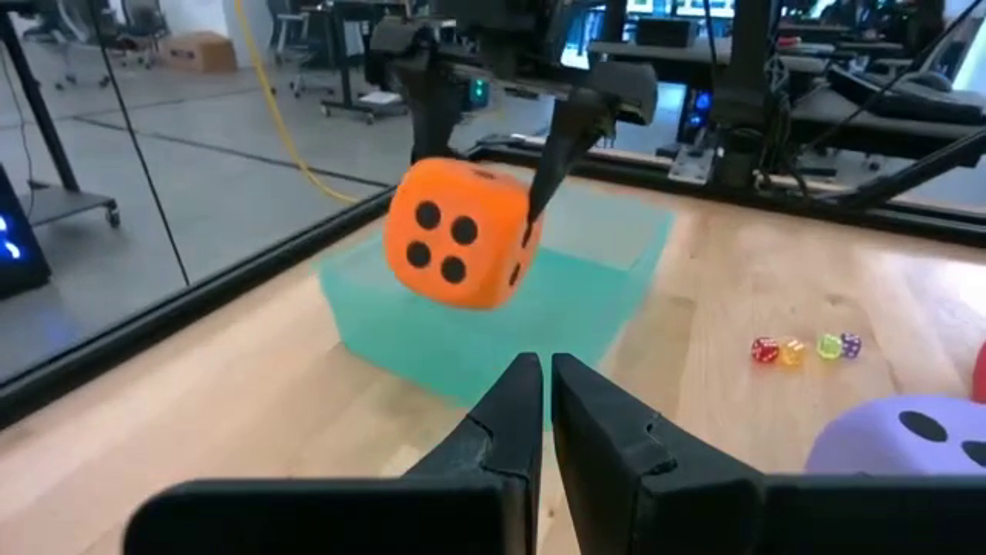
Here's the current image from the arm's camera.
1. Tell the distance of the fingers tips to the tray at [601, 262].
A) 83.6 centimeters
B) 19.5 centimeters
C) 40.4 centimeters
C) 40.4 centimeters
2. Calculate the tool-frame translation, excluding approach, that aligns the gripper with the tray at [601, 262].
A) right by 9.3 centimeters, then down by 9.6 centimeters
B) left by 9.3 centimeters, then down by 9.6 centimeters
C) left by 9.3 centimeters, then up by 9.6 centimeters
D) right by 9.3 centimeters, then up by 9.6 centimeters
A) right by 9.3 centimeters, then down by 9.6 centimeters
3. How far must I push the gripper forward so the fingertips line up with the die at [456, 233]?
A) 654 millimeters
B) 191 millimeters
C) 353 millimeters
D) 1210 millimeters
B) 191 millimeters
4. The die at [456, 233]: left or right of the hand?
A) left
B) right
A) left
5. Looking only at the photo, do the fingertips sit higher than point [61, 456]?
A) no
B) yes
B) yes
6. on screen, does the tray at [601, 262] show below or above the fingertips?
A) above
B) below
A) above
